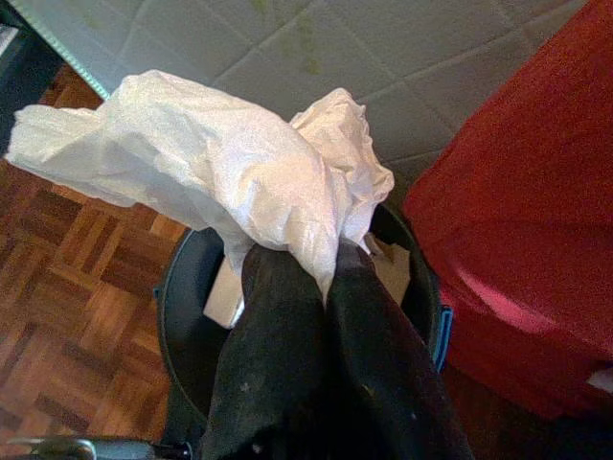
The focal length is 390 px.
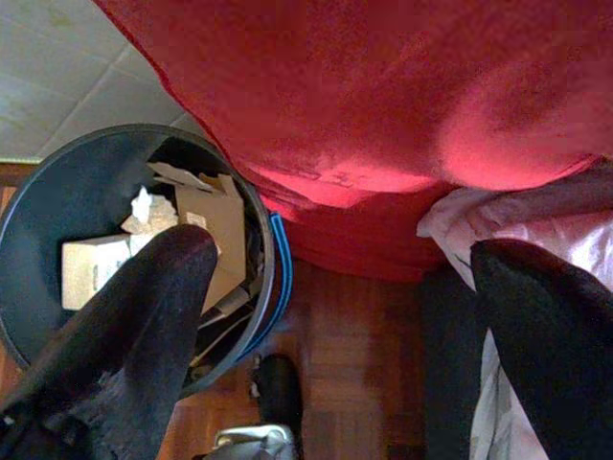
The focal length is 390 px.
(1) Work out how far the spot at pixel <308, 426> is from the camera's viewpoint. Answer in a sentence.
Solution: The spot at pixel <308, 426> appears at a camera distance of 66.1cm.
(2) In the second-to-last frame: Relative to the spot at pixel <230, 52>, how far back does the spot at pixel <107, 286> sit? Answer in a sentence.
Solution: The depth gap between the spot at pixel <230, 52> and the farther spot at pixel <107, 286> is 37.6cm.
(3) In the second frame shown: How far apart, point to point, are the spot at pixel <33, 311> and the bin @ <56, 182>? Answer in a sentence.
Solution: The real-world distance between the spot at pixel <33, 311> and the bin @ <56, 182> is approximately 15.3cm.
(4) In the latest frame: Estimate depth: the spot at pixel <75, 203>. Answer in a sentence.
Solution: The estimated depth of the spot at pixel <75, 203> from the camera is 49.2cm.
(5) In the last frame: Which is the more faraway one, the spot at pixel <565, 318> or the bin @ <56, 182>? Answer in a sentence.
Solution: Of the spot at pixel <565, 318> and the bin @ <56, 182>, the more remote from the camera is the bin @ <56, 182>.
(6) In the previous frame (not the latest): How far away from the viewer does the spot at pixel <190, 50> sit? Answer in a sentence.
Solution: The spot at pixel <190, 50> lies at roughly 42.4cm from the camera.
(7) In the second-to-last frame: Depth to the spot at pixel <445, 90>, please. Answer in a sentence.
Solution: From the lens, the spot at pixel <445, 90> is about 33.5cm away.
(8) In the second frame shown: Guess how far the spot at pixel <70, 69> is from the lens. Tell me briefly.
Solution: The spot at pixel <70, 69> sits 42.1cm from the camera.
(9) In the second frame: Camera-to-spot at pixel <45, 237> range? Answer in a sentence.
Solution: From the lens, the spot at pixel <45, 237> is about 46.8cm away.
